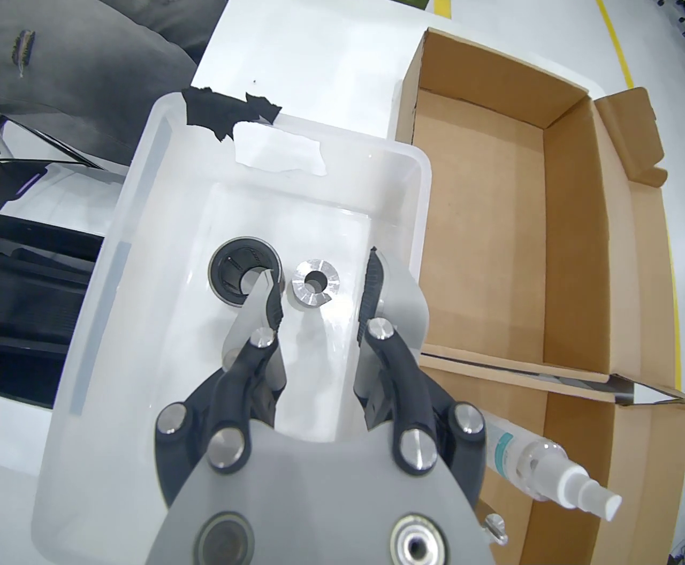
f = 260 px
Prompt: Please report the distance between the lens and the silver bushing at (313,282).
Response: I'd estimate 22.0 centimeters.

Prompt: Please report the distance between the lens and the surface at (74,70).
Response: I'd estimate 30.7 centimeters.

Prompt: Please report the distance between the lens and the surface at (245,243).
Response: I'd estimate 18.6 centimeters.

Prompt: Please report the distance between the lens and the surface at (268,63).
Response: I'd estimate 29.6 centimeters.

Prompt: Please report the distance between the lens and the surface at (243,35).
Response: I'd estimate 29.8 centimeters.

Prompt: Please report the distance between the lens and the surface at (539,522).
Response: I'd estimate 22.8 centimeters.

